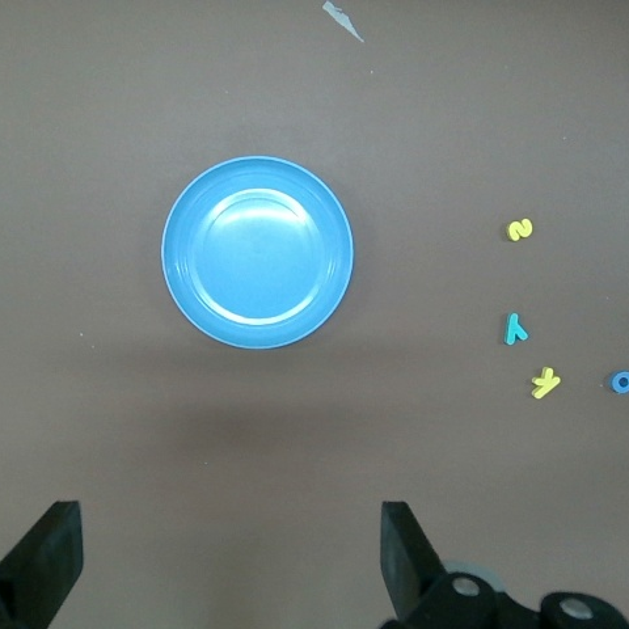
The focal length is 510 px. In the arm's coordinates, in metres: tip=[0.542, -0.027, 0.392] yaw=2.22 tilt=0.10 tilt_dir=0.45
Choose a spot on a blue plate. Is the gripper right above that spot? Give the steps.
Blue plate: at (258, 252)
Spot straight below the gripper: (262, 310)
Error right in the image ≈ -0.003 m
Error up in the image ≈ 0.062 m
Image right, in the arm's axes = (cos(yaw), sin(yaw)) = (cos(2.22), sin(2.22)) = (-0.605, 0.797)
Image up, in the arm's axes = (-sin(yaw), cos(yaw)) = (-0.797, -0.605)
Move = error right × image right + error up × image up = -0.003 × (-0.605, 0.797) + 0.062 × (-0.797, -0.605) = (-0.048, -0.040) m
New position = tip + move = (0.542, -0.027) + (-0.048, -0.040) = (0.494, -0.067) m
Length of the move = √((-0.048)² + (-0.040)²) = 0.062 m
Lined up (within 0.02 m)? 0.062 ≥ 0.02, so no
